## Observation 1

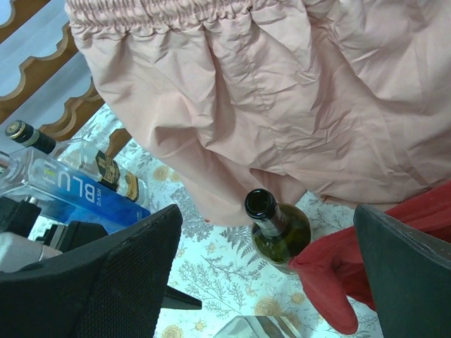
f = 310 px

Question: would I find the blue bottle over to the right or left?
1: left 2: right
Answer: 1

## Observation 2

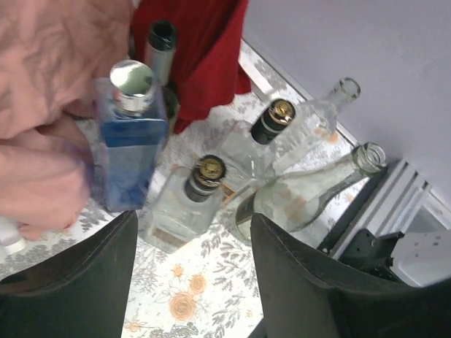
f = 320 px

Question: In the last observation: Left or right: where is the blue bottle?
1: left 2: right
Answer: 1

